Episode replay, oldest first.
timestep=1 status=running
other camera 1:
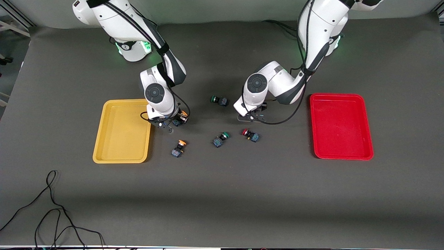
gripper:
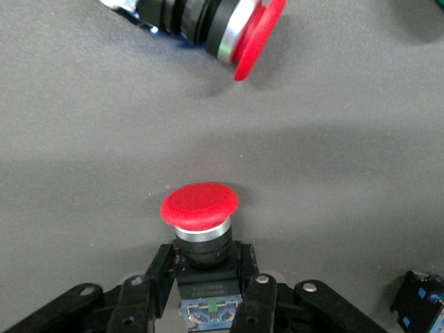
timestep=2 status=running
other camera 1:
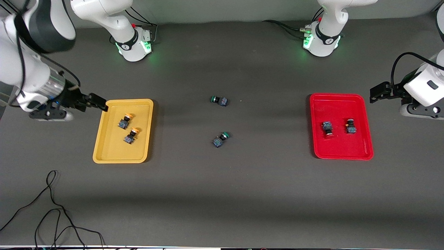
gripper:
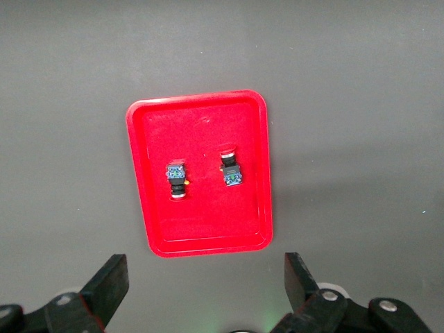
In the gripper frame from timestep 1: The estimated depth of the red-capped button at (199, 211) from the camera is 13 cm.
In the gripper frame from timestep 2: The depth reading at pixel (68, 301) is 10 cm.
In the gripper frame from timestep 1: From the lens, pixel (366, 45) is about 13 cm away.
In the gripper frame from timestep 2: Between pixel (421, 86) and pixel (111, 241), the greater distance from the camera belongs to pixel (111, 241).
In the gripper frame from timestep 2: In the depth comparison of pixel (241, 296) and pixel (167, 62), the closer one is pixel (167, 62).
